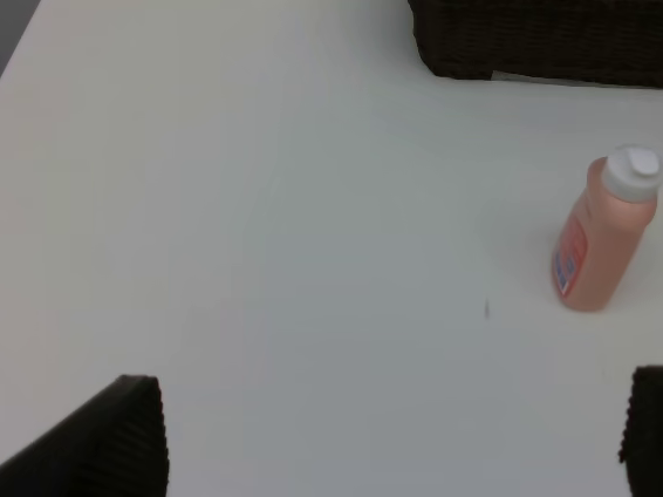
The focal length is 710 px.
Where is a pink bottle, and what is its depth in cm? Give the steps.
Location: (610, 216)
Opposite edges: (571, 212), (638, 240)
Apparent span = sqrt((638 - 571)^2 + (240 - 212)^2) = 73 px
Actual span: about 3.7 cm
Depth = focal length * actual span / apparent span = 710 * 3.7 / 73 = 36.0 cm
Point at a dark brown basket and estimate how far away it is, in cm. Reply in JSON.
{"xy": [616, 9], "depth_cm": 45.7}
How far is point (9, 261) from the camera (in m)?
0.423
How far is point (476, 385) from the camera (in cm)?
38.4
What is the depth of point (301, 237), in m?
0.442
